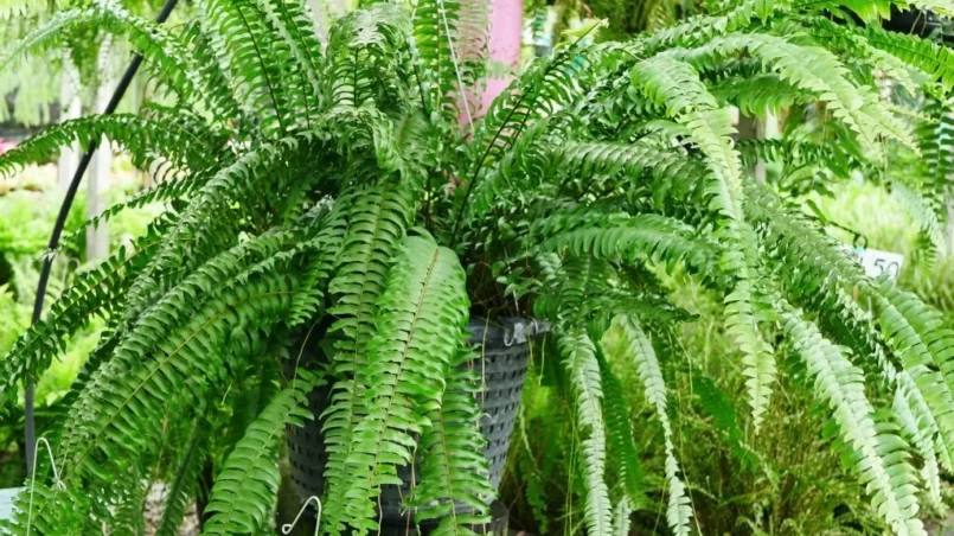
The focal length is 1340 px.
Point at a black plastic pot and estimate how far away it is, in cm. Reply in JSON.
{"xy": [492, 423], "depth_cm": 146.3}
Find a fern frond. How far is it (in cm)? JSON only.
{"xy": [814, 81], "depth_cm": 121.6}
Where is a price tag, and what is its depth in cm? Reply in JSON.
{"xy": [879, 262], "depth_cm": 196.1}
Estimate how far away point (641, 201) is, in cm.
142.3
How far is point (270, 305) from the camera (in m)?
1.341
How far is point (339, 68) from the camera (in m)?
1.372
